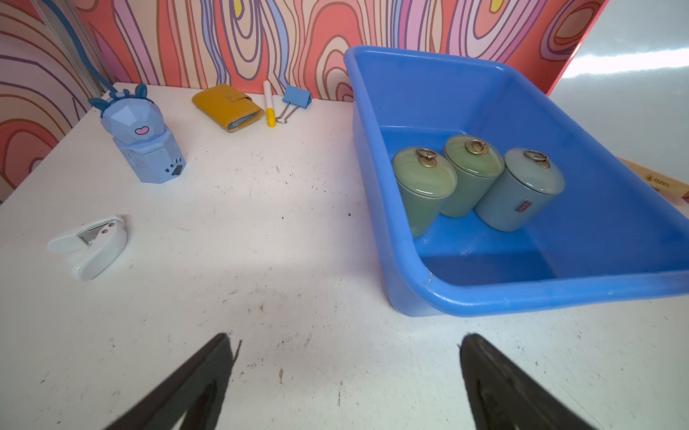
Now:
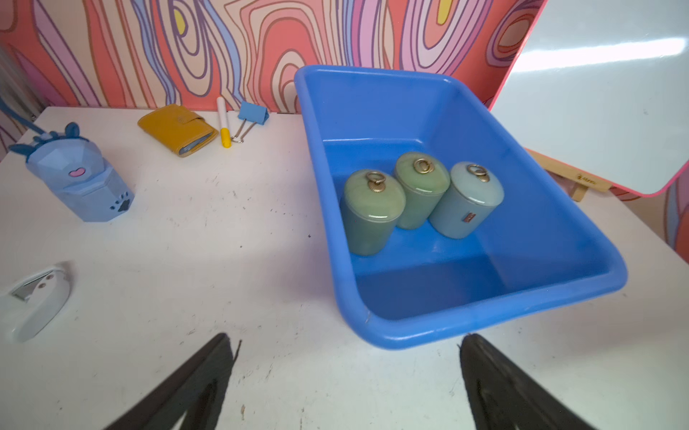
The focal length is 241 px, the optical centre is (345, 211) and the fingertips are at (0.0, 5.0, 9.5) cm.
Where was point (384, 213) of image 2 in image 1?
[434, 190]
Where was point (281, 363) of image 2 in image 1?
[320, 333]
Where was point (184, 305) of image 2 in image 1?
[228, 266]
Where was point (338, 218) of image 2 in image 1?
[394, 183]
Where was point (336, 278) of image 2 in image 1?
[393, 240]
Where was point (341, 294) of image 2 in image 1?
[399, 254]
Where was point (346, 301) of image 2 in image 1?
[404, 261]
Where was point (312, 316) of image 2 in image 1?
[351, 292]
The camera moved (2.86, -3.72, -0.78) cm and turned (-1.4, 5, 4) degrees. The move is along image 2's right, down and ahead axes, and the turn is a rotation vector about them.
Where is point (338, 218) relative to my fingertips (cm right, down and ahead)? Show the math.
Match in image 1: (394, 183)
Lens distortion: small
With the camera's turn undone = (394, 183) rotated by (1.4, -5, -4) degrees = (370, 175)
Disparity in y = 175 - 218 = -43 px
Pixels from centre = 175 - 211 = -36 px
Depth = (focal length × move down - pixels from centre × move ahead) / disparity = (241 × (-3.72) - (-36) × (-0.78)) / (-43) = (-896.52 - 28.08) / (-43) = -924.6 / (-43) = 21.5 cm
Right of the camera = (x - centre x) × depth / focal length = (338 - 345) × 21.5 / 241 = -0.6 cm
Down from the camera = (y - centre y) × depth / focal length = (218 - 211) × 21.5 / 241 = 0.6 cm
Offset = (right, down, depth) - fingertips = (-0.6, 0.6, 21.5) - (0.0, 5.0, 9.5) = (-0.6, -4.4, 12.0) cm
Would closing now pinch that exact spot? no
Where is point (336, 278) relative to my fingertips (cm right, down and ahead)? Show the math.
Match in image 1: (393, 240)
Lens distortion: small
With the camera's turn undone = (393, 240) rotated by (1.4, -5, -4) degrees = (373, 231)
Disparity in y = 231 - 278 = -47 px
Pixels from centre = 231 - 211 = 20 px
Depth = (focal length × move down - pixels from centre × move ahead) / disparity = (241 × (-3.72) - 20 × (-0.78)) / (-47) = (-896.52 - (-15.6)) / (-47) = -880.92 / (-47) = 18.7 cm
Right of the camera ≈ -0.7 cm
Down from the camera ≈ 4.9 cm
Offset = (right, down, depth) - fingertips = (-0.7, 4.9, 18.7) - (0.0, 5.0, 9.5) = (-0.7, -0.1, 9.2) cm
Would closing now pinch that exact spot? no
